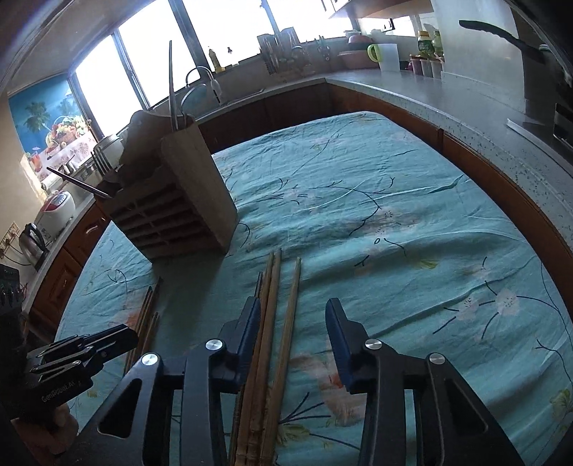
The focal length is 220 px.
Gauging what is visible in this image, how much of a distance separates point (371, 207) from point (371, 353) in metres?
0.17

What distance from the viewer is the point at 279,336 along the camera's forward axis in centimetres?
15.4

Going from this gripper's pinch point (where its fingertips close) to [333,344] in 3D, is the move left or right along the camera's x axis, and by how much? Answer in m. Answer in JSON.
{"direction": "right", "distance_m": 0.018}

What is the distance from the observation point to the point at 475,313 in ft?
0.37

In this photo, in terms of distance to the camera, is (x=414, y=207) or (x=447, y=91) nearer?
(x=414, y=207)

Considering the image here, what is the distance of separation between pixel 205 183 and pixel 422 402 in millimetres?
234

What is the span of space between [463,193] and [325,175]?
179 millimetres

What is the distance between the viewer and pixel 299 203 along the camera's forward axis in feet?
0.83

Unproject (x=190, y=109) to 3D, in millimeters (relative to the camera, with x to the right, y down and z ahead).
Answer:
(-789, -1066, 1352)

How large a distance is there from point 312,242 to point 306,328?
83mm

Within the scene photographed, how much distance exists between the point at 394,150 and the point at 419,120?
135 mm

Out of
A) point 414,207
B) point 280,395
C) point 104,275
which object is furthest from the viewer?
point 104,275

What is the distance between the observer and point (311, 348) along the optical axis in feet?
0.46

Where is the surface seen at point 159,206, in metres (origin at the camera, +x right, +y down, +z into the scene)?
(-0.134, -0.040, 0.194)

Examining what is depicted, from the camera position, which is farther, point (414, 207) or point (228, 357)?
point (414, 207)

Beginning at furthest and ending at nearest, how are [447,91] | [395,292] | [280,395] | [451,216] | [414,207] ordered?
[447,91] > [414,207] > [451,216] > [395,292] > [280,395]

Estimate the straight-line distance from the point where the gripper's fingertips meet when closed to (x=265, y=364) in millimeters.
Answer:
51

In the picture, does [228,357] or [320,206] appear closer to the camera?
[228,357]

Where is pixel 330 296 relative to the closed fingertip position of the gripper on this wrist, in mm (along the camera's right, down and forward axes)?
(29, 2, 36)

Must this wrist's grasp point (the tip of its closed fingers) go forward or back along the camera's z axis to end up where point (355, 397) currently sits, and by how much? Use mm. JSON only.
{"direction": "back", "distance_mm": 20}

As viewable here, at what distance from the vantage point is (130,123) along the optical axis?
0.18 meters

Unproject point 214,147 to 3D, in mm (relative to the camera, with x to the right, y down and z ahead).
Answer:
(-448, -575, 1145)

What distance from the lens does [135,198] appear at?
0.19m

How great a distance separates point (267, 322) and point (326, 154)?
0.27 m

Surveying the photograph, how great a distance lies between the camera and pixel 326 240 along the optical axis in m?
0.20

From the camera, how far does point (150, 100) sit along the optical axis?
138.1cm

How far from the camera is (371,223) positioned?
20.0cm
